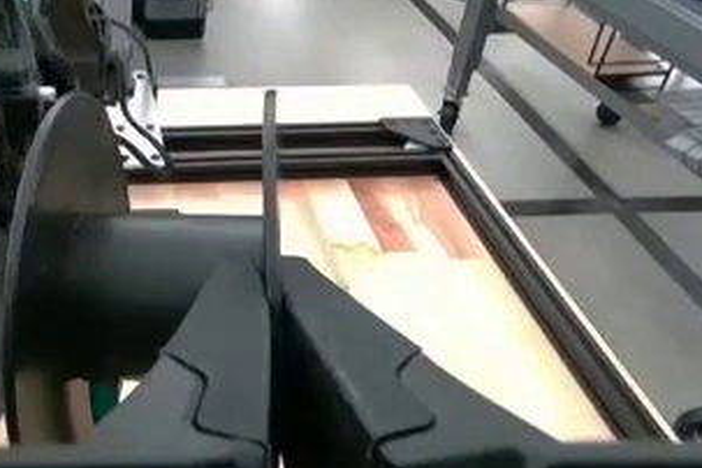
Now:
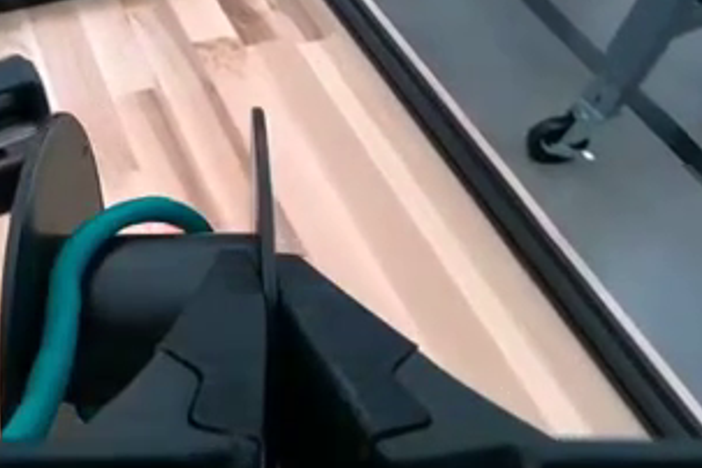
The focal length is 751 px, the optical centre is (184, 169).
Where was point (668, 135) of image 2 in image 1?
out of view
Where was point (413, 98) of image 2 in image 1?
[562, 334]
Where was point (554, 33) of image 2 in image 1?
out of view
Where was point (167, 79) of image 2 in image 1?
hidden
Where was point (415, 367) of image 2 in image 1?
on the gripper
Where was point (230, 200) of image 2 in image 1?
hidden
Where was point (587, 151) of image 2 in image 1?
out of view
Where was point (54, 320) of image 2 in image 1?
moved
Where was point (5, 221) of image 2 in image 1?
hidden
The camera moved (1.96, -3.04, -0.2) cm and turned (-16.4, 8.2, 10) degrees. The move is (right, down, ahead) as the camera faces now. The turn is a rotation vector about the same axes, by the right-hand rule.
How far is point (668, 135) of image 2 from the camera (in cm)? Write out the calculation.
Same point in image 1: out of view, so can't triangulate
Depth by eye ~ 169.6 cm
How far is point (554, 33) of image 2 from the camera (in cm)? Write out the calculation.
Same point in image 1: out of view, so can't triangulate
Depth by eye ~ 191.9 cm
